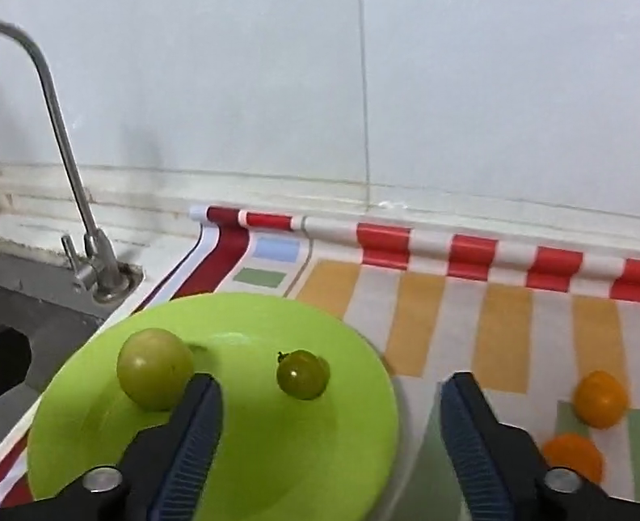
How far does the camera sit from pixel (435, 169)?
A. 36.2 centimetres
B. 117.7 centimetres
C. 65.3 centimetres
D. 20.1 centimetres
A
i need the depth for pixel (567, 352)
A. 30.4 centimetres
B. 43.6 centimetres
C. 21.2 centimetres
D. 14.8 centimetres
A
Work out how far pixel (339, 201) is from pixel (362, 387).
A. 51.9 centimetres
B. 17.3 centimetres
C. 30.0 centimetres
B
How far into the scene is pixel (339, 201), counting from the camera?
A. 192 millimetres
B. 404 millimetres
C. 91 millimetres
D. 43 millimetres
B
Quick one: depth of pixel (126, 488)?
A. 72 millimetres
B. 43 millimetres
A
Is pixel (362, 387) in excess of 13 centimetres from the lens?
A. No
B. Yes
B
